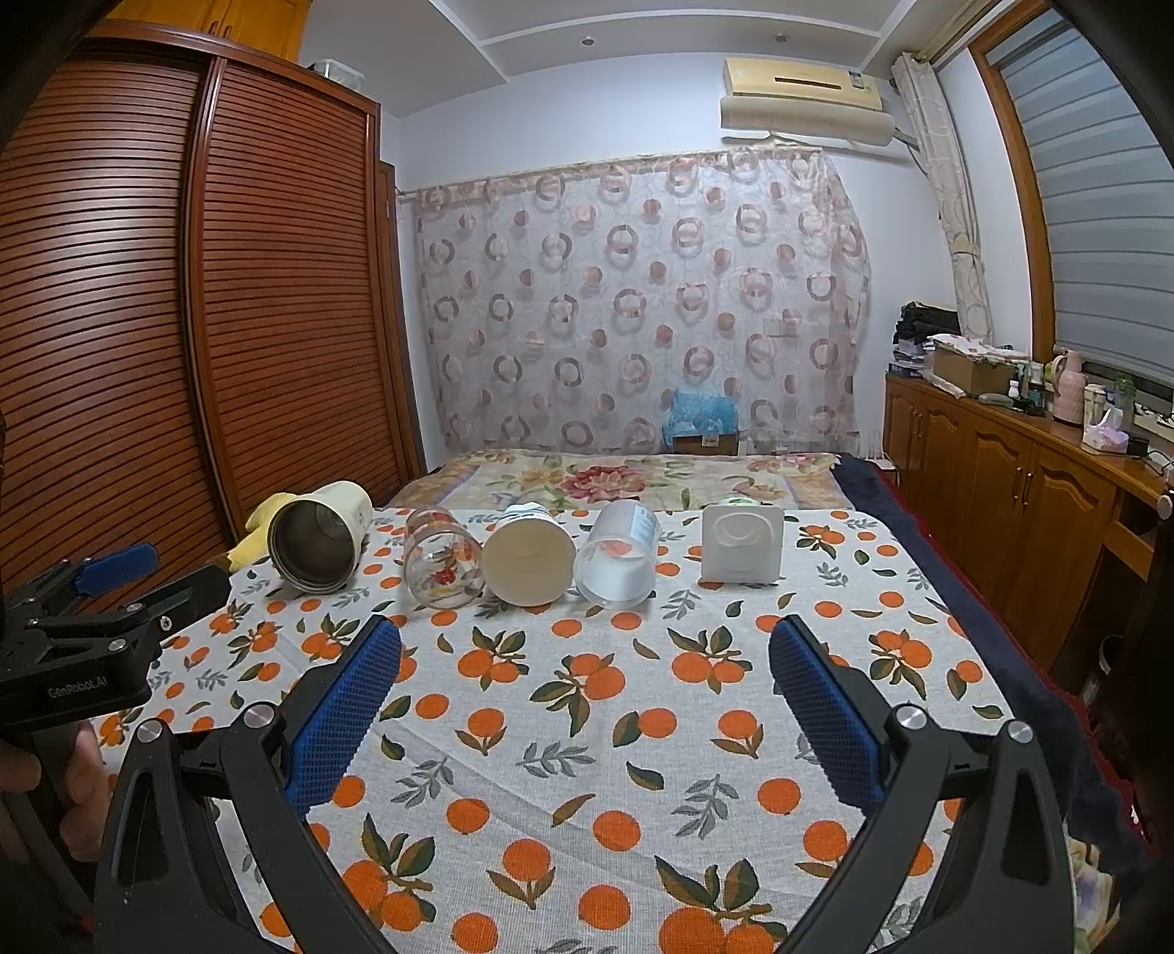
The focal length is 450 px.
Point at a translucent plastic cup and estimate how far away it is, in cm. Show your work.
Pixel: (617, 558)
Endpoints: (579, 550), (655, 557)
Size in the image = √((655 − 579)² + (557 − 550)²) = 76 px
Actual size ≈ 5.4 cm
Depth = focal length × actual size / size in the image = 450 × 5.4 / 76 = 32.0 cm
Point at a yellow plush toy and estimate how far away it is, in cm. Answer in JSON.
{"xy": [254, 544], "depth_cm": 58.7}
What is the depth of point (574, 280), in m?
2.058
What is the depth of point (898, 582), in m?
0.298
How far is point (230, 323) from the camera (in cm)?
73.6
